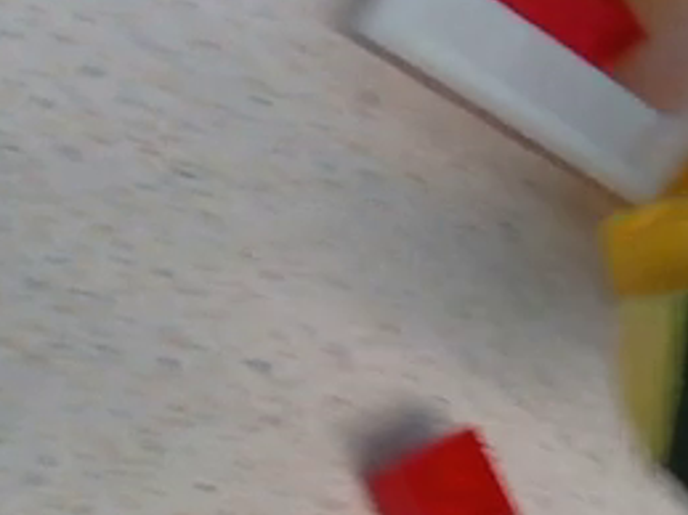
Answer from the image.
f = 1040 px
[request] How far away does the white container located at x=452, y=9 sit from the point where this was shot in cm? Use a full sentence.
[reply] The distance from the camera to the white container located at x=452, y=9 is 32.7 centimetres.
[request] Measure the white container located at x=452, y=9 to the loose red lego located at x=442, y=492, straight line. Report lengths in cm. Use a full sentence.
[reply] Measured point to point, the white container located at x=452, y=9 and the loose red lego located at x=442, y=492 are 14.6 centimetres apart.
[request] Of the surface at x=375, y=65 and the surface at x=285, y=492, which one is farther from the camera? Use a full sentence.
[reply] Between the surface at x=375, y=65 and the surface at x=285, y=492, the one that lies farther from the camera is the surface at x=375, y=65.
